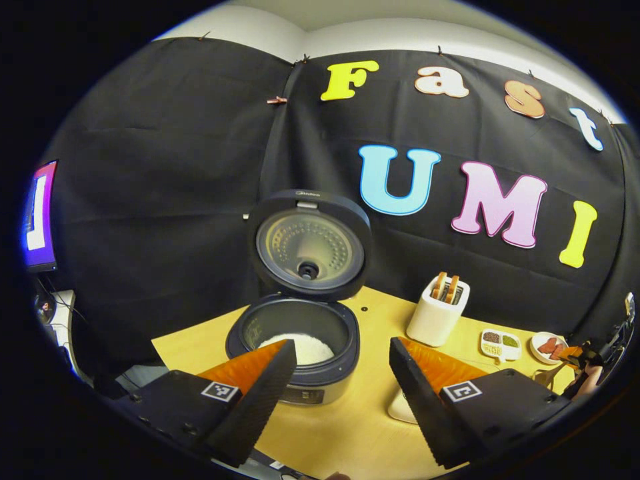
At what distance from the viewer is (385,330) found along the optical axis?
545mm

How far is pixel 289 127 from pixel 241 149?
0.284 meters

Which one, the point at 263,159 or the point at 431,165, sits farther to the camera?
the point at 263,159

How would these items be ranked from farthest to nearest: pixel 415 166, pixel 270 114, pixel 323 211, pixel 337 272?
pixel 270 114 → pixel 415 166 → pixel 337 272 → pixel 323 211

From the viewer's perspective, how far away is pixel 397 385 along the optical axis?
0.336 meters

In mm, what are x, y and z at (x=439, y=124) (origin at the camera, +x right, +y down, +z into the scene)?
(439, -514, 610)

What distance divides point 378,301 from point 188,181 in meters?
0.903

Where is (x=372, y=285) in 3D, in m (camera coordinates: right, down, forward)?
(0.208, 0.206, 0.821)

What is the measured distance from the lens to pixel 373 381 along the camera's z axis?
0.355 metres

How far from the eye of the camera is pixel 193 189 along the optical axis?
0.739 m

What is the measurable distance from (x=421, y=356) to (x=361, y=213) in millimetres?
247

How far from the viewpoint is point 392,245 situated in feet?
2.514

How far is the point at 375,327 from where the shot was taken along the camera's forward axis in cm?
55.8

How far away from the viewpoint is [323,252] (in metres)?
0.383

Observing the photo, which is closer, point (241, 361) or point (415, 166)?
point (241, 361)

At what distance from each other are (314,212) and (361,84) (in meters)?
0.922

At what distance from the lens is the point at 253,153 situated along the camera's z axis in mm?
932
